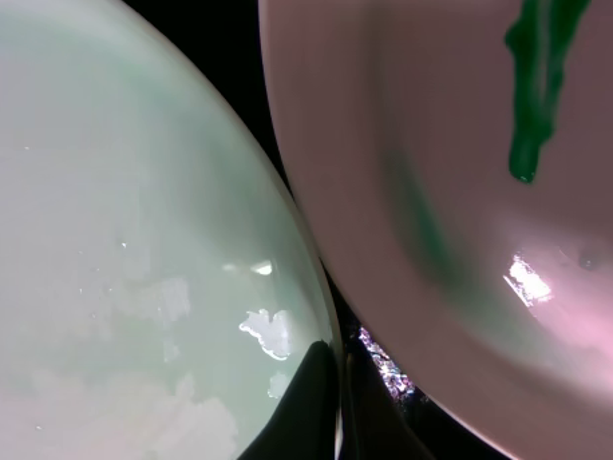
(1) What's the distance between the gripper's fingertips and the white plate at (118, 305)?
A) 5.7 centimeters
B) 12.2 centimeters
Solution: A
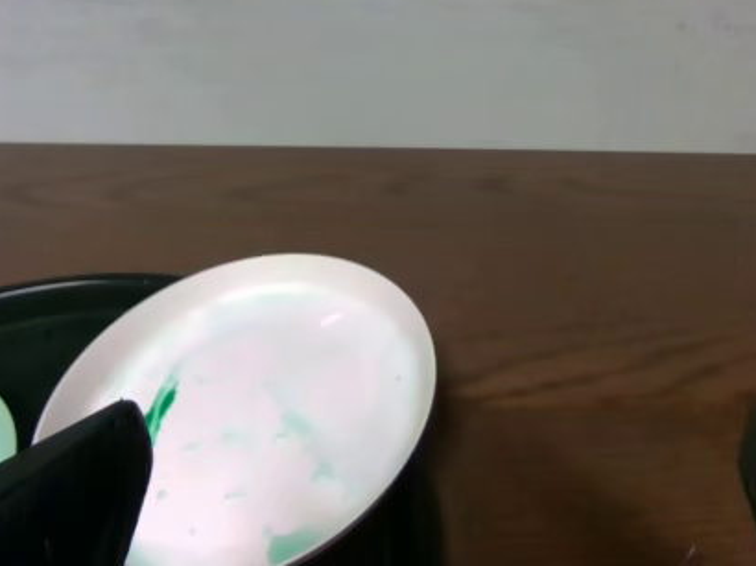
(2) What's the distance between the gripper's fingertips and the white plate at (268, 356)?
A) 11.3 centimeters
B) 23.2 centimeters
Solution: B
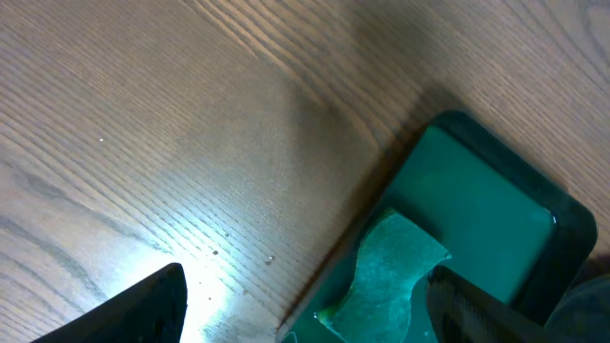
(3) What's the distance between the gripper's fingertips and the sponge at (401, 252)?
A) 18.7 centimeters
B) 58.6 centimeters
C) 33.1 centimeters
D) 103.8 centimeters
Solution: A
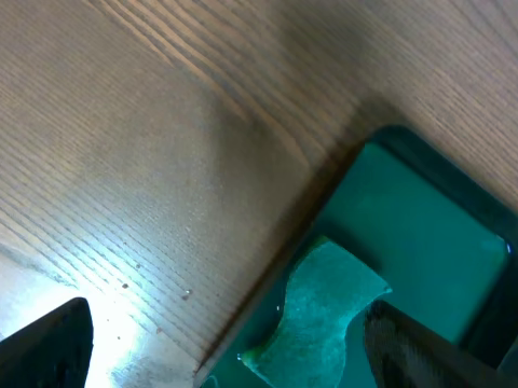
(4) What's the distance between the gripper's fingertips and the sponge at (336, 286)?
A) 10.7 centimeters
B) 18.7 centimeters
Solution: B
